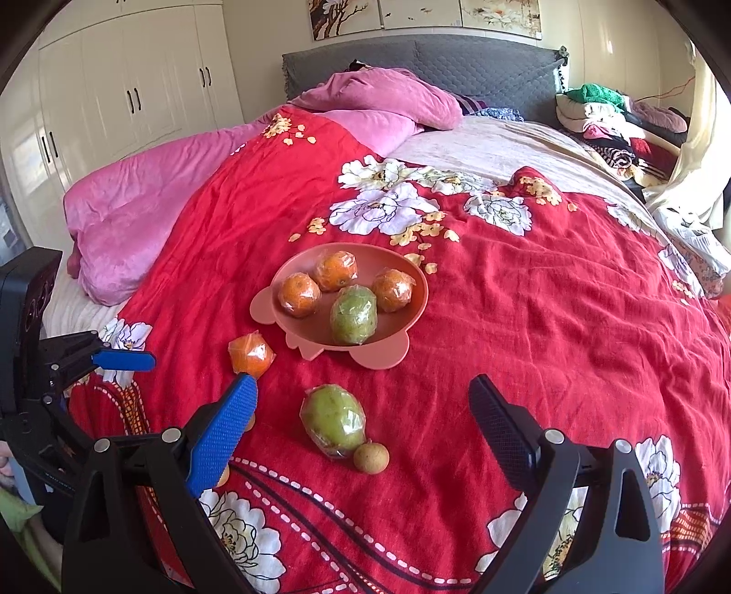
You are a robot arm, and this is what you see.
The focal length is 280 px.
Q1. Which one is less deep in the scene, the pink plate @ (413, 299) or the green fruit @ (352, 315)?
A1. green fruit

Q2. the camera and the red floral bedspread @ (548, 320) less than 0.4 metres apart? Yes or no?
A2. Yes

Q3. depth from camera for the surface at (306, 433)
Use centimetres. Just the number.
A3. 18.8

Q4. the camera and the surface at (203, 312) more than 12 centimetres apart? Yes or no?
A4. Yes

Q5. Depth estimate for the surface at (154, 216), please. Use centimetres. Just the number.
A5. 35.6

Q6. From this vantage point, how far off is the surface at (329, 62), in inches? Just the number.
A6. 59.6

